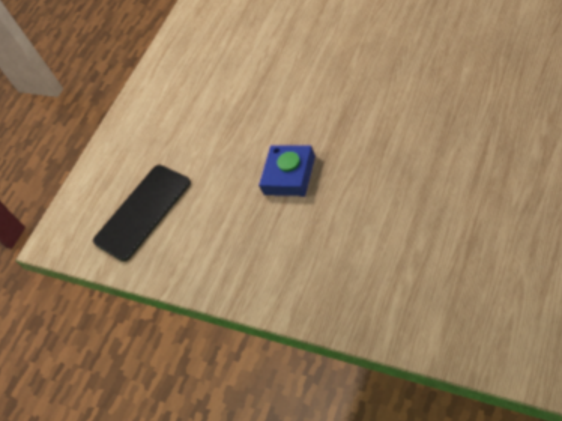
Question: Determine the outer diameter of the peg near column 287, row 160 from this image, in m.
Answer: 0.03

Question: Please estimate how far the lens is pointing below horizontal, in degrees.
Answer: 52

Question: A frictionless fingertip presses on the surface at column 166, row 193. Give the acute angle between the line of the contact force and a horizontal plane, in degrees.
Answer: 89

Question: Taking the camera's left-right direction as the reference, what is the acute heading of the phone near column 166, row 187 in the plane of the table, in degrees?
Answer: 54

